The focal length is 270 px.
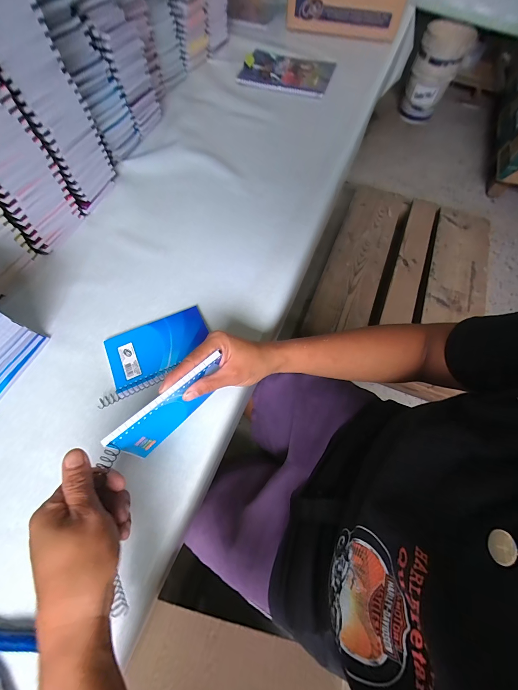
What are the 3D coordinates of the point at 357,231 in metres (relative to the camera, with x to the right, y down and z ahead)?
(0.475, -0.550, 1.315)

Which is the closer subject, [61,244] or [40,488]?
[40,488]

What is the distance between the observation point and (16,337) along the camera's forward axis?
331mm

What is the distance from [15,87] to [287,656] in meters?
0.826

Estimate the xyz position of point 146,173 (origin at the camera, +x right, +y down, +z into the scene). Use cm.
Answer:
(-21.0, -31.8, 50.7)

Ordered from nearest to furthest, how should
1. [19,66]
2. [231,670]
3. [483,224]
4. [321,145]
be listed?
[19,66]
[231,670]
[321,145]
[483,224]

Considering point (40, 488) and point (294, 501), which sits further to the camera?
point (294, 501)

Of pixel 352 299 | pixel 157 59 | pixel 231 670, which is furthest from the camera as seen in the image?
pixel 352 299

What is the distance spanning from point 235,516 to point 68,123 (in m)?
0.617

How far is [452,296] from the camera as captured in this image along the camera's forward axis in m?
1.170

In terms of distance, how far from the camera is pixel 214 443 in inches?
12.63

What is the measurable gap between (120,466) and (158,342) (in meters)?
0.151

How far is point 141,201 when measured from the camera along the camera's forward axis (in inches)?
18.80

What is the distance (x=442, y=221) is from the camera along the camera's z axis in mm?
1338

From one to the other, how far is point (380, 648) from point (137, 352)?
35.1 centimetres

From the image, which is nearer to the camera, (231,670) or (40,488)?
(40,488)

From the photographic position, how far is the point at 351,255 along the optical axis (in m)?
1.273

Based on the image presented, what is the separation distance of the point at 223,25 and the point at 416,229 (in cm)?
115.1

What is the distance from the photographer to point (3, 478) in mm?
295

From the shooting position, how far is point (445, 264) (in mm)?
1240

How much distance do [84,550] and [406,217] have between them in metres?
1.680

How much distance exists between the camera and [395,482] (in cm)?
22.9

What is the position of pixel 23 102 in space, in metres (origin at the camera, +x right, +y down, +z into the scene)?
(-0.293, -0.304, 0.341)
